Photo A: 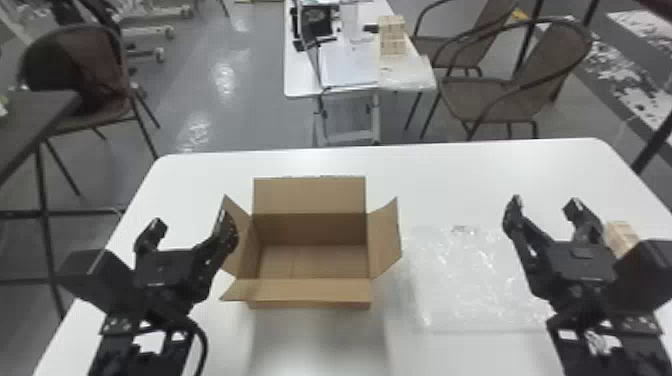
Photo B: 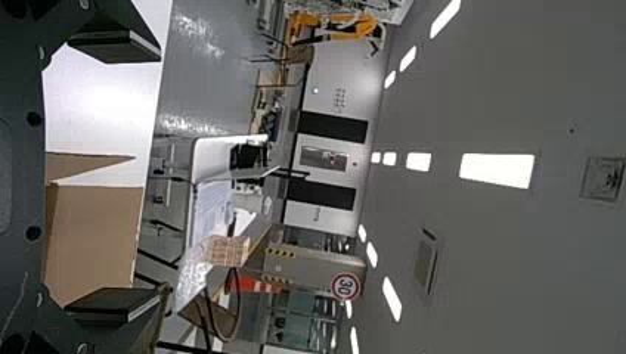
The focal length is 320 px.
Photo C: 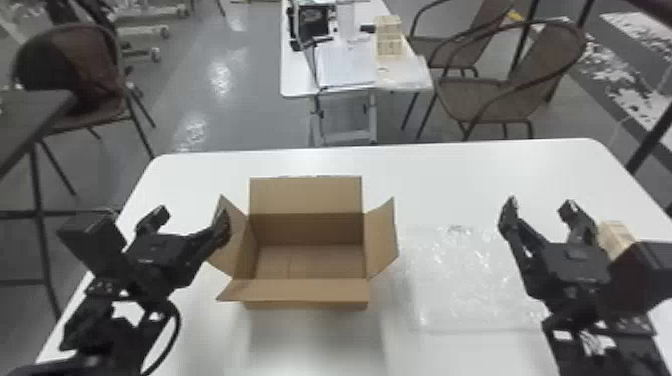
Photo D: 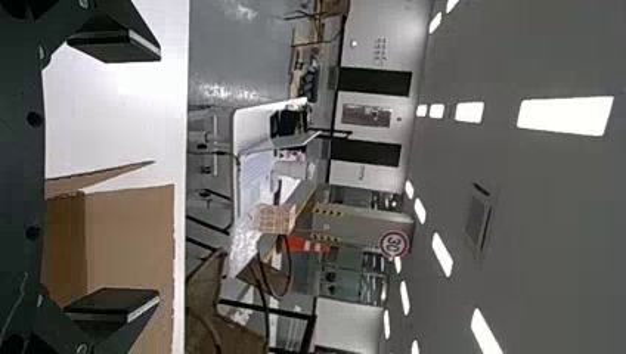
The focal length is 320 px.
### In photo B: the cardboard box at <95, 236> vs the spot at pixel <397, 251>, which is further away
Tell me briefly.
My answer is the spot at pixel <397, 251>.

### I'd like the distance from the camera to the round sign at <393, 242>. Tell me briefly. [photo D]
The camera is 493 cm from the round sign at <393, 242>.

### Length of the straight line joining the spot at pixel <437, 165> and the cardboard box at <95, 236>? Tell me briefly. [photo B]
About 468 cm apart.

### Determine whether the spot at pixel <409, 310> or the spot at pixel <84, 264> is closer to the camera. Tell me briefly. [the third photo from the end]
The spot at pixel <84, 264> is in front.

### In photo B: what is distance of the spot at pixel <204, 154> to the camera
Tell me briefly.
Estimated at 115 cm.

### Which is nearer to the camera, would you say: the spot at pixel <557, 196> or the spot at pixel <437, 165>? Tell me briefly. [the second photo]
The spot at pixel <557, 196>, it seems.

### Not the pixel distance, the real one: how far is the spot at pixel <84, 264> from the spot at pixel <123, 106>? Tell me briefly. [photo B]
Around 30 cm, point to point.

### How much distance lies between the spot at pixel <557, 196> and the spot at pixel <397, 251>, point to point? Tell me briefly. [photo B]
Around 374 cm, point to point.

